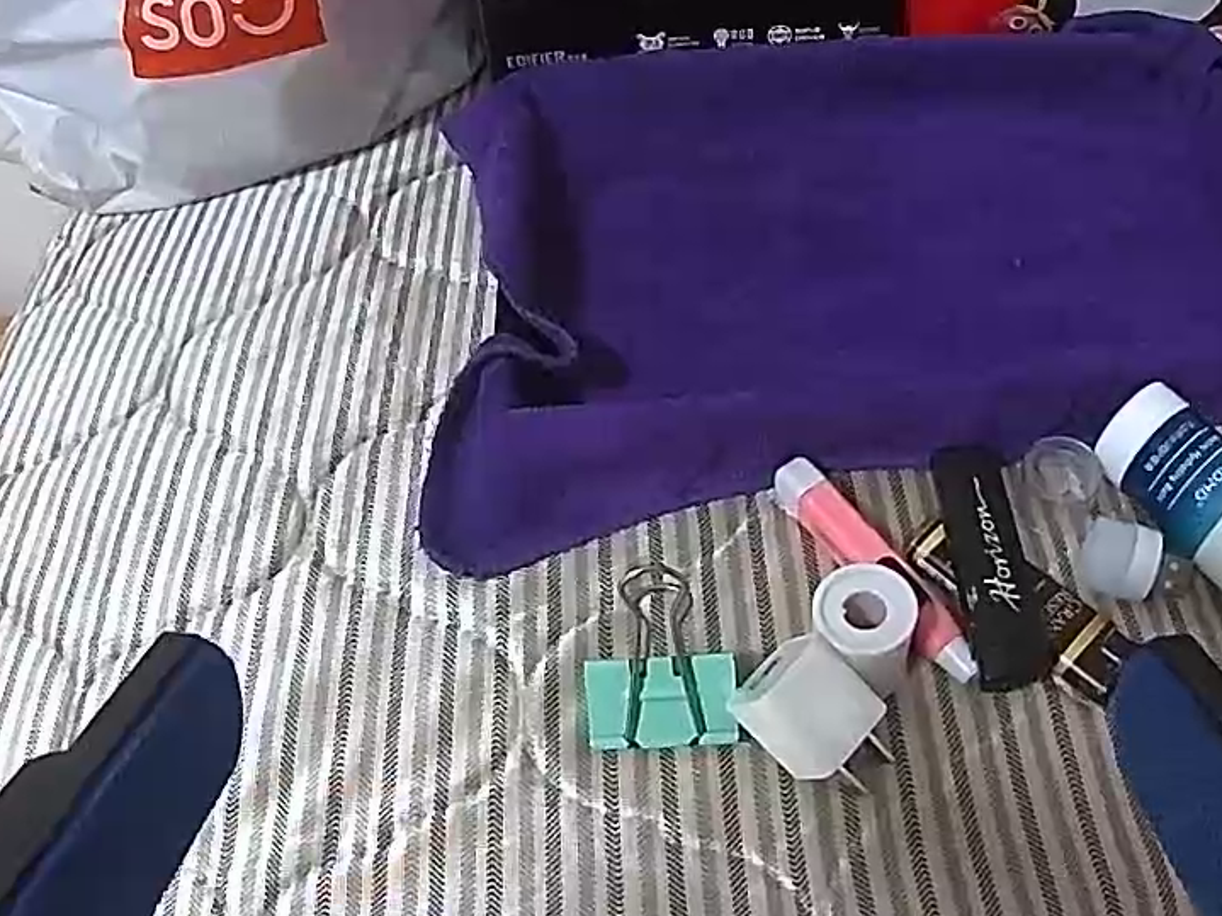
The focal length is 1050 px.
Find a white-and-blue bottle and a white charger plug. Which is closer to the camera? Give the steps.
White-and-blue bottle: at (1209, 498), depth ≈ 28.0 cm
White charger plug: at (813, 707), depth ≈ 24.9 cm
Comparison: 24.9 < 28.0
Closer: white charger plug
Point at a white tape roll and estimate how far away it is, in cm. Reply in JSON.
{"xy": [869, 609], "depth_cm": 27.4}
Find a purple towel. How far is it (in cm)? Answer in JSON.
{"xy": [920, 235], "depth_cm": 40.7}
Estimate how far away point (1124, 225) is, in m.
0.41
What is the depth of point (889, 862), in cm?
24.3
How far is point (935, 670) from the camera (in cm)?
28.3
